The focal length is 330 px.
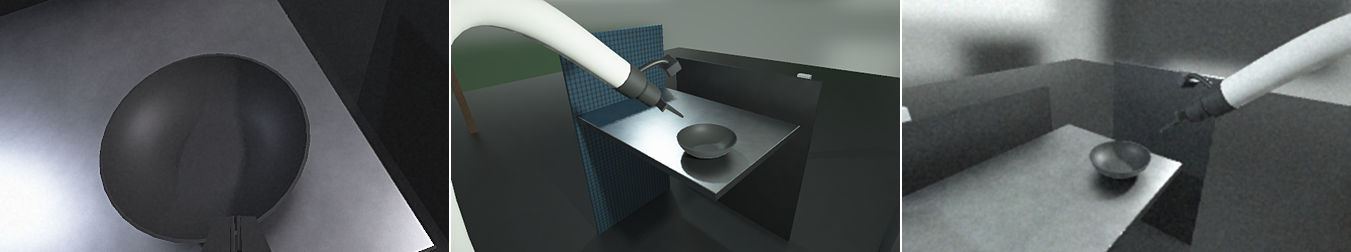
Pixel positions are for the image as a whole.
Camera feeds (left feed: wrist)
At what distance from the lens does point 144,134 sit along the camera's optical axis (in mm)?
357

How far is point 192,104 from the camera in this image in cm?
37.6

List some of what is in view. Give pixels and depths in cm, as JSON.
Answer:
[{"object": "bowl", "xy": [204, 146], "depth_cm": 35.4}]

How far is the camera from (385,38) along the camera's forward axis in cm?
85.9

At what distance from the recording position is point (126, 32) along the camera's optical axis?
0.480 m

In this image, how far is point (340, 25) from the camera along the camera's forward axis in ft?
4.575

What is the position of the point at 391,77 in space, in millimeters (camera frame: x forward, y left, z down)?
(894, -465, -136)

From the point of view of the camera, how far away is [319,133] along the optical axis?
342 millimetres

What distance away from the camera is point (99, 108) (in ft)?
1.359

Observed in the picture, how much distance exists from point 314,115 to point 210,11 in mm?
227

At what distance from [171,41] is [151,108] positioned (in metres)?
0.132

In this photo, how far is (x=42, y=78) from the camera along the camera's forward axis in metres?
0.460

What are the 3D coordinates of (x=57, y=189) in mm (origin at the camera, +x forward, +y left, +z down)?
(365, 183, 69)
